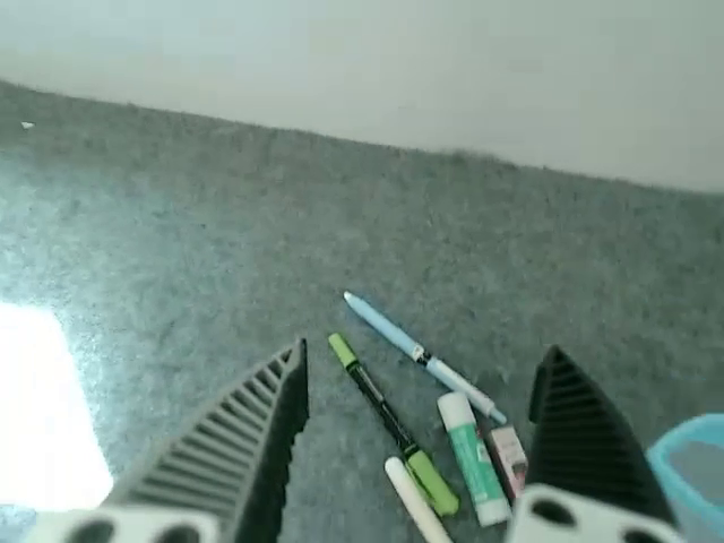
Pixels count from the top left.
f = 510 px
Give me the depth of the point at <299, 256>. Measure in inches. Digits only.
15.0
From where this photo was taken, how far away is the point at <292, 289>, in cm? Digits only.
36.8
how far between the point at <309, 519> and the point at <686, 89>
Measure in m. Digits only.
0.419
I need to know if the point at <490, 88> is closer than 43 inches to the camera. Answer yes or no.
yes
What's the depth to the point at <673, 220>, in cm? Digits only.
39.7
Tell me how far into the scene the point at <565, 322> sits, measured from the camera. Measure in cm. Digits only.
35.4
